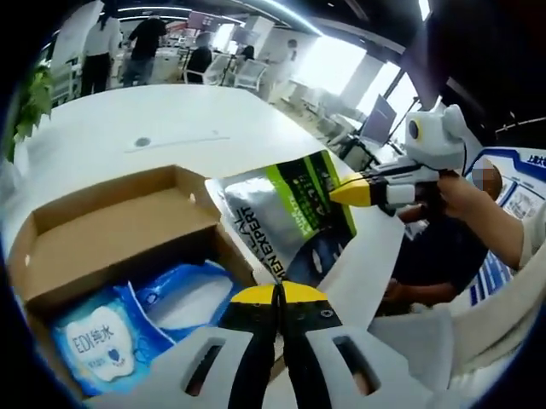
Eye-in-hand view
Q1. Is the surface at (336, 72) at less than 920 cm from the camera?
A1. yes

